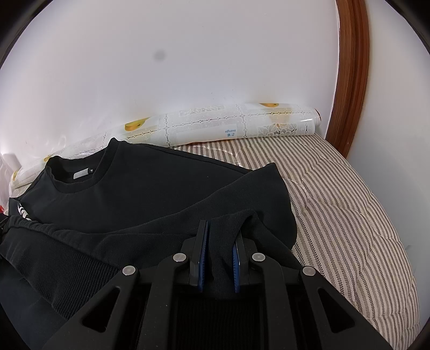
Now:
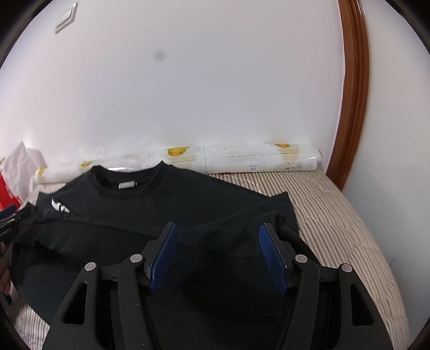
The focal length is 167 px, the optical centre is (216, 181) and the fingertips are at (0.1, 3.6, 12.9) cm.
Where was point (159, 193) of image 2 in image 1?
[109, 178]
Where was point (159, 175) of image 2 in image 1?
[108, 155]
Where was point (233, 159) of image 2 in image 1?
[203, 124]
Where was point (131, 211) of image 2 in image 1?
[81, 204]
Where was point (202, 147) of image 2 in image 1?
[164, 115]
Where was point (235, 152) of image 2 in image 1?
[206, 116]
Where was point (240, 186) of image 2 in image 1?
[213, 159]
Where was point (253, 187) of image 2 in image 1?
[230, 158]
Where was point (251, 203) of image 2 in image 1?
[228, 180]
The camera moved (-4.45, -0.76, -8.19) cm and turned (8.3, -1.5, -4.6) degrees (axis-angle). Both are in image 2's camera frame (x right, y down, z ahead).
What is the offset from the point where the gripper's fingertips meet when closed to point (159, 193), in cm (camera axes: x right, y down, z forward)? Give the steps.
In image 1: (109, 178)
Lens distortion: too large to triangulate
Depth ≈ 28.0 cm
Right of the camera ≈ -10.1 cm
Down from the camera ≈ 2.2 cm
From the fingertips = (right, down, depth) - fingertips = (-10.1, 2.2, 28.0) - (0.1, 3.6, 12.9) = (-10.2, -1.4, 15.1) cm
If I closed now, would that point be between the fingertips? no
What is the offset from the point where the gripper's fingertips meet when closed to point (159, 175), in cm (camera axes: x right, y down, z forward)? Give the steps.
In image 1: (108, 155)
Lens distortion: too large to triangulate
Depth ≈ 29.5 cm
Right of the camera ≈ -10.5 cm
Down from the camera ≈ -1.2 cm
From the fingertips = (right, down, depth) - fingertips = (-10.5, -1.2, 29.5) - (0.1, 3.6, 12.9) = (-10.6, -4.8, 16.6) cm
If I closed now, would that point be between the fingertips? no
